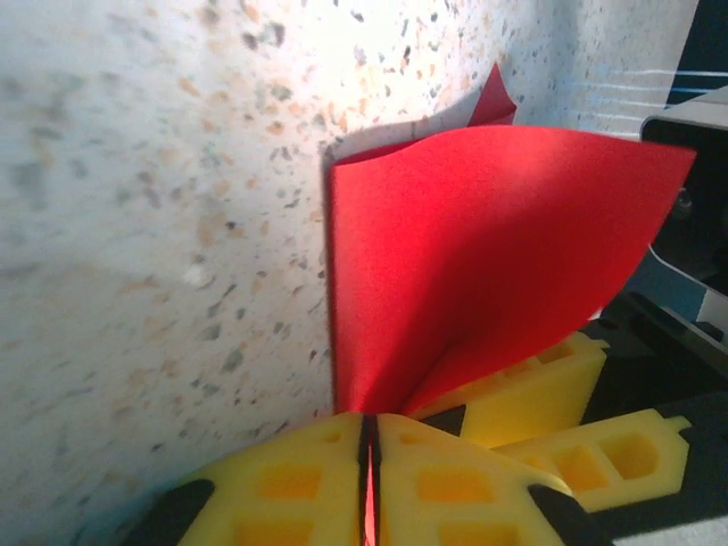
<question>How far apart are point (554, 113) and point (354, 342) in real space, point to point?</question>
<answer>124 mm</answer>
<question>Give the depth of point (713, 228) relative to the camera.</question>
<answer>100 mm</answer>
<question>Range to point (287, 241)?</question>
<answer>68 mm</answer>
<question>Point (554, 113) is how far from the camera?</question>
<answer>160 mm</answer>
